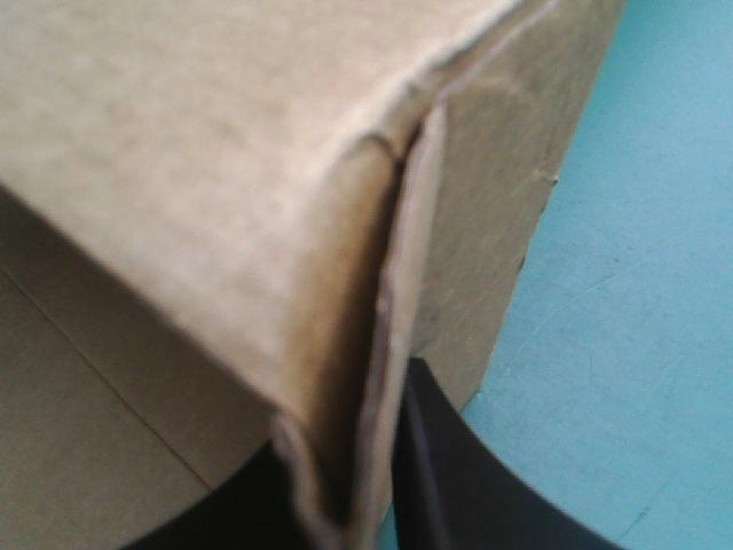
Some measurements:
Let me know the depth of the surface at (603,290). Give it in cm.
Around 25.4 cm.
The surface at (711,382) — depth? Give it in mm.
Its depth is about 230 mm.
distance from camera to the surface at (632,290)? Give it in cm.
About 25.4 cm.
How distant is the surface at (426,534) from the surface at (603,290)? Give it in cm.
About 21.5 cm, straight-line.
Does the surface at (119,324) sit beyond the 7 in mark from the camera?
yes
